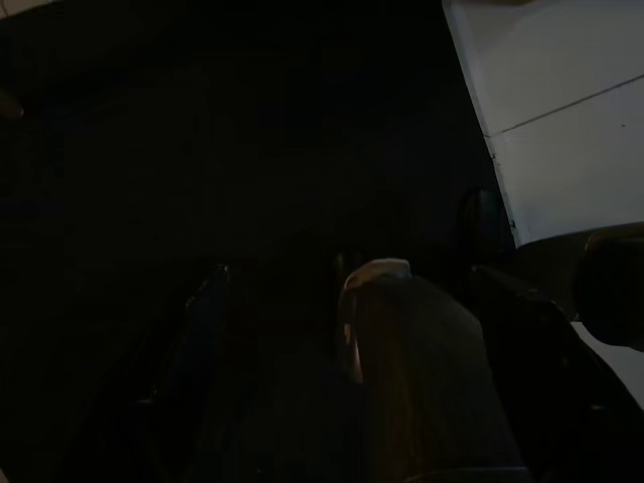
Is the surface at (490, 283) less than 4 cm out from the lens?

no

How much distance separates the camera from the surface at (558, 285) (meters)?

0.378 m

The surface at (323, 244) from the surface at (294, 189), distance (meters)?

0.095 m

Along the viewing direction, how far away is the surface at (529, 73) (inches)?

25.8 in

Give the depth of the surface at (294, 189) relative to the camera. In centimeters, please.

63.1 cm

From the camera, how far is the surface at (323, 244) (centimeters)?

63.9 cm

